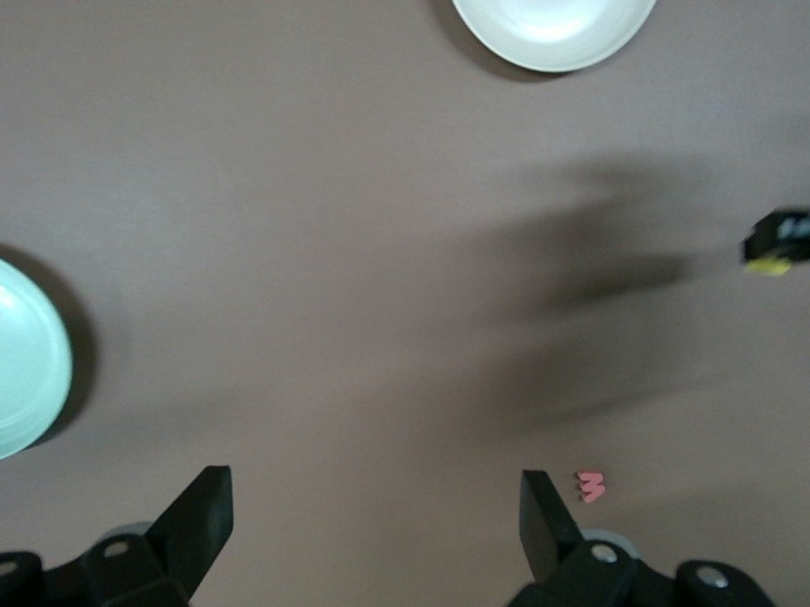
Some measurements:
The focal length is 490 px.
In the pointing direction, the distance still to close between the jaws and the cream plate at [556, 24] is 12 in.
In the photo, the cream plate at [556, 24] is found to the right of the gripper.
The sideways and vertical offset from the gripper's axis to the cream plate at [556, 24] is 6 in right and 12 in up.
